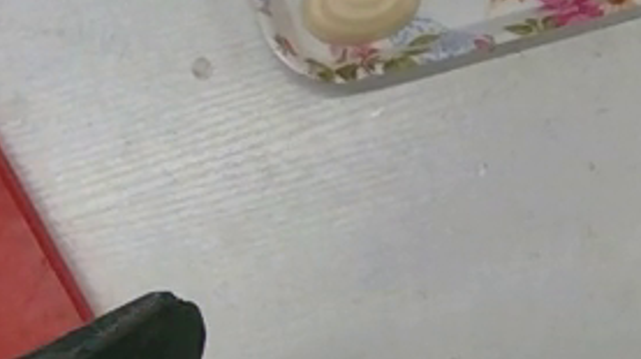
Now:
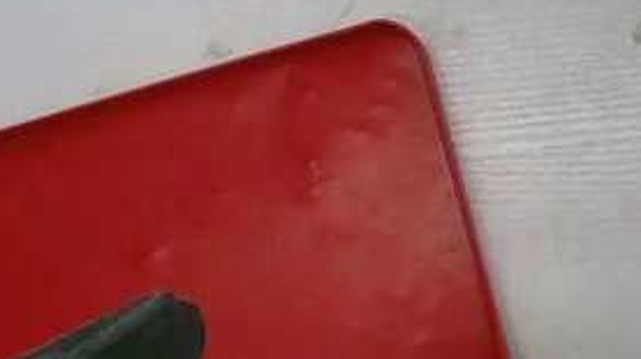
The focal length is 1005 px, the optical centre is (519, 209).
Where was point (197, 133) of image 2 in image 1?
out of view
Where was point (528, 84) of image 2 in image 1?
[100, 138]
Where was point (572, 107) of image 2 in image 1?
[149, 151]
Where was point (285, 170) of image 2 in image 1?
out of view
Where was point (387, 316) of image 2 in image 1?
out of view
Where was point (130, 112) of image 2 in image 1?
out of view
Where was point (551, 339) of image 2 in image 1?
out of view
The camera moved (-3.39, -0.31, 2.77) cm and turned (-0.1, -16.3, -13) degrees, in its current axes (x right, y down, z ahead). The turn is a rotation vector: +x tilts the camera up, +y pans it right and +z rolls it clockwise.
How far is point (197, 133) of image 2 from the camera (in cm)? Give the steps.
Same point in image 1: out of view, so can't triangulate
Estimated depth ~ 32.3 cm
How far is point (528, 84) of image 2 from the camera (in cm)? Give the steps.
Same point in image 1: (100, 138)
Lens distortion: small
With the camera's turn undone = (100, 138) rotated by (0.1, 16.3, 13) degrees = (430, 86)
Parallax in x = 430 - 528 = -98 px
Pixels from centre = 430 - 519 = -89 px
Depth = (focal length * move right - pixels from centre * move ahead) / parallax = (1005 * (-3.39) - (-89) * 2.77) / (-98) = (-3406.95 - (-246.53)) / (-98) = -3160.42 / (-98) = 32.2 cm
